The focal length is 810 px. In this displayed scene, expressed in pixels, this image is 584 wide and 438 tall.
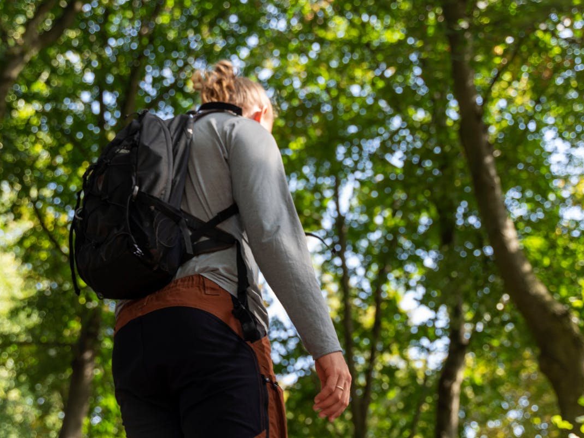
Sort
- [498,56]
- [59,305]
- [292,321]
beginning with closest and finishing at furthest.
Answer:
[292,321] < [498,56] < [59,305]

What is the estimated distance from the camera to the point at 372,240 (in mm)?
14571

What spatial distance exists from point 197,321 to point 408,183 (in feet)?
38.0

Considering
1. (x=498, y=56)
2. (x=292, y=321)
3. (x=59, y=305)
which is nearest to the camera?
(x=292, y=321)

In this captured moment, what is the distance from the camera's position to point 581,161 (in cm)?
1387

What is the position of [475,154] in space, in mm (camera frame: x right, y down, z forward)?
(2039, -716, 9058)

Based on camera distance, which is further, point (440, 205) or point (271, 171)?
point (440, 205)

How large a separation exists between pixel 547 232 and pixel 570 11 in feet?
19.7

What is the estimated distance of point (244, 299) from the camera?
6.71ft

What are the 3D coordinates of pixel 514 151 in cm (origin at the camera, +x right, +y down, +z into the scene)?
(357, -109, 1310)

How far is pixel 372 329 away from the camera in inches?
560

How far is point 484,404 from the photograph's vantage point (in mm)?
15174

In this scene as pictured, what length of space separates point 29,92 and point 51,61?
70 centimetres

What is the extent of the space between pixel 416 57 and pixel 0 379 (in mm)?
24417

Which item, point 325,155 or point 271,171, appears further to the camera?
point 325,155

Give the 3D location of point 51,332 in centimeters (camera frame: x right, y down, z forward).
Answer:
(-412, 194, 1365)

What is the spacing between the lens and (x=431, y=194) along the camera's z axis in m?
13.5

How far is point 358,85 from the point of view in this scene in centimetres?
1454

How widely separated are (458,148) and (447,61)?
57.8 inches

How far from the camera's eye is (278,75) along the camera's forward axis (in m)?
14.0

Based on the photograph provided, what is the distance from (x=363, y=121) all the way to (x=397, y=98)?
2.32ft

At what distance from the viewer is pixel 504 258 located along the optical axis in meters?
8.23

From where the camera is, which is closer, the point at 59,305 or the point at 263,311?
the point at 263,311
